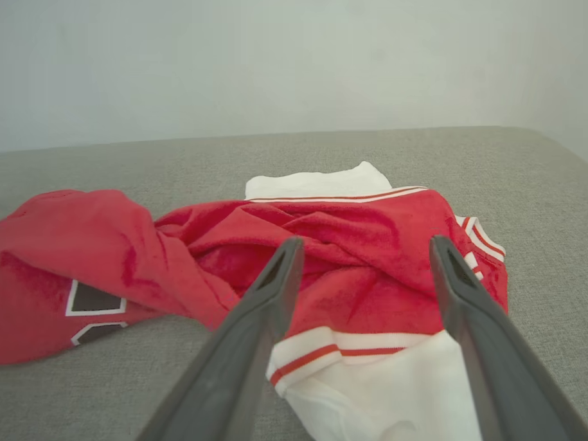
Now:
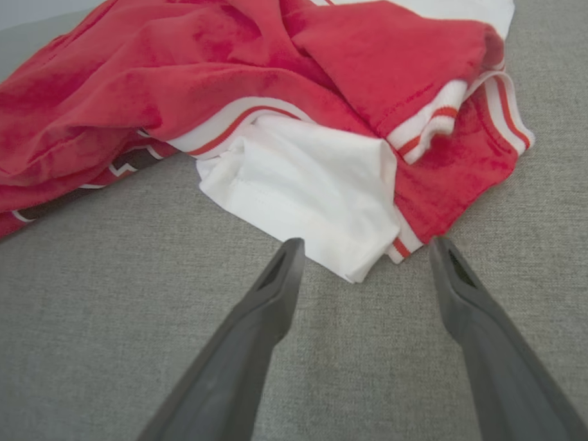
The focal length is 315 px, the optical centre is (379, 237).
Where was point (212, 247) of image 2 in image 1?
[99, 369]
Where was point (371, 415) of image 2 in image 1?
out of view
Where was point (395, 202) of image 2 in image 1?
hidden
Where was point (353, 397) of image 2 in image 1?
out of view
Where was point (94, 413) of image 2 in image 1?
out of view
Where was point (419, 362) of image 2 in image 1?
out of view
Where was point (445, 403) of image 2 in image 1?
out of view
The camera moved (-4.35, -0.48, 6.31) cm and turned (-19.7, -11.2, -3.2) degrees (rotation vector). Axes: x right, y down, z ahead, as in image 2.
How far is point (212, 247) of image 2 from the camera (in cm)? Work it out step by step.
Same point in image 1: (99, 369)
Lens distortion: too large to triangulate
Depth by eye ≈ 15.5 cm
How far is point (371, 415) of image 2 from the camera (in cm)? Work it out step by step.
Same point in image 1: out of view, so can't triangulate
Depth by eye ≈ 11.9 cm
